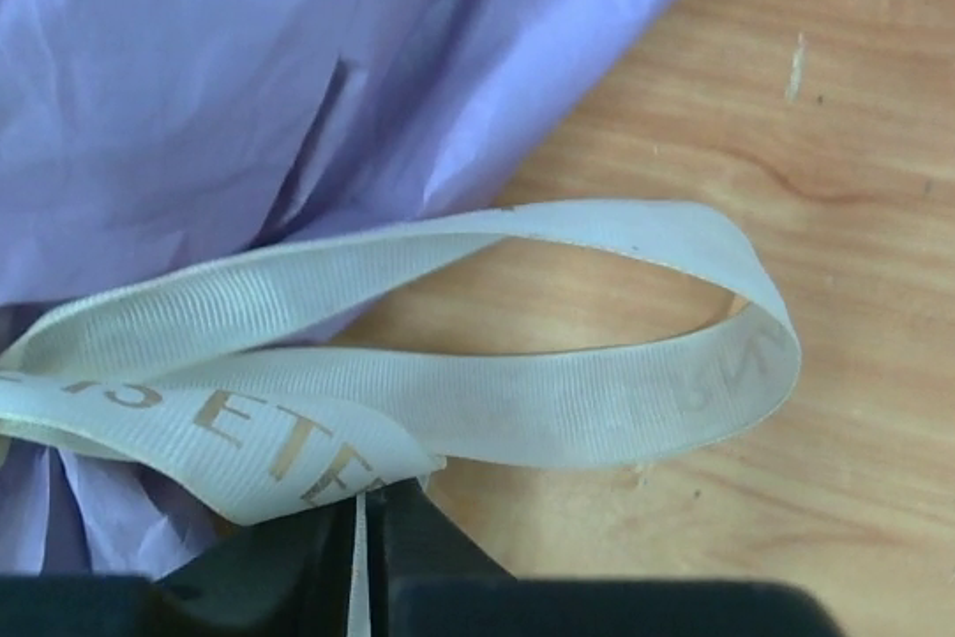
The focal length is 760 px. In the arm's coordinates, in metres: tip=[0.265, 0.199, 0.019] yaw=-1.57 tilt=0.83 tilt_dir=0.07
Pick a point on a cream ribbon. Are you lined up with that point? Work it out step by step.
Cream ribbon: at (191, 406)
Going straight down, the gripper lands at: (367, 451)
Error right in the picture ≈ -0.018 m
Error up in the picture ≈ 0.014 m
Picture right, in the arm's axes = (cos(yaw), sin(yaw)) = (cos(-1.57), sin(-1.57)) = (0.001, -1.000)
Picture up, in the arm's axes = (-sin(yaw), cos(yaw)) = (1.000, 0.001)
Move = error right × picture right + error up × picture up = -0.018 × (0.001, -1.000) + 0.014 × (1.000, 0.001) = (0.014, 0.018) m
New position = tip + move = (0.265, 0.199) + (0.014, 0.018) = (0.279, 0.217) m
Distance to move = √(0.014² + 0.018²) = 0.023 m
Lined up (within 0.02 m)? 0.023 ≥ 0.02, so no
